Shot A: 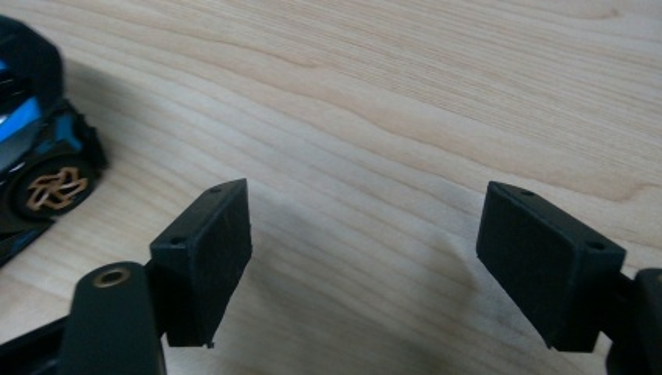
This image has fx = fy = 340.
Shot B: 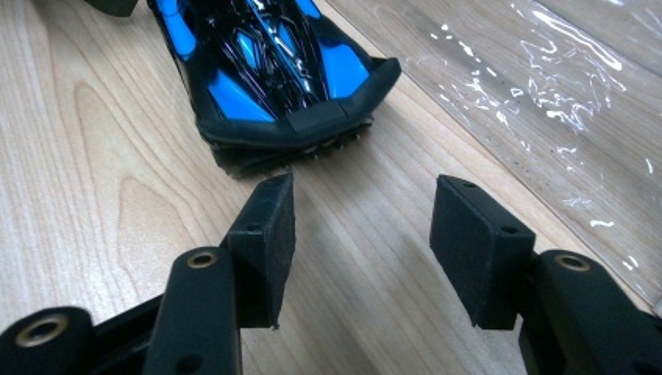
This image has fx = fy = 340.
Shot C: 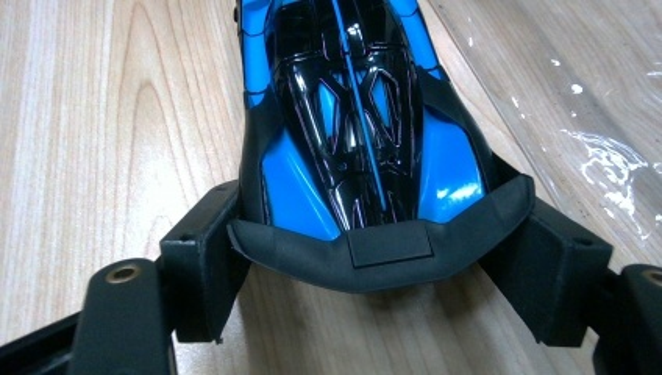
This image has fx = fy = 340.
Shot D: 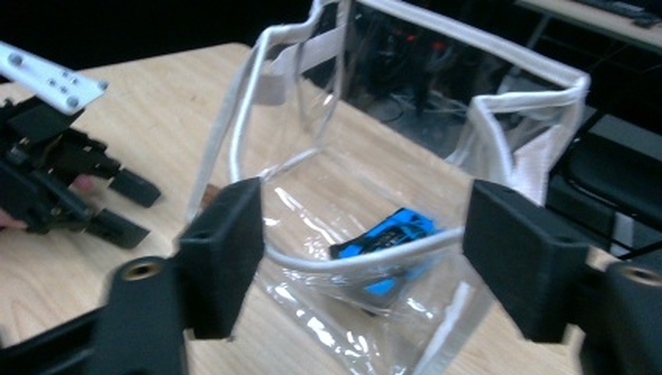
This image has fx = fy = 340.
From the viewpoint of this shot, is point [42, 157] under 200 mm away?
no
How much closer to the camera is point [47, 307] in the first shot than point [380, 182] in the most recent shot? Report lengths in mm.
337 mm
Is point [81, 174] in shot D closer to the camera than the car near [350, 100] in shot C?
no
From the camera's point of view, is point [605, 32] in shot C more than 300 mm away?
no
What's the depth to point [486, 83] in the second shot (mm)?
158 mm
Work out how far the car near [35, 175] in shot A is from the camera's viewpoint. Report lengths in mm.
99 mm
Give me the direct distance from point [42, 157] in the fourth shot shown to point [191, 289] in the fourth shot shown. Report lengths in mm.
268 mm
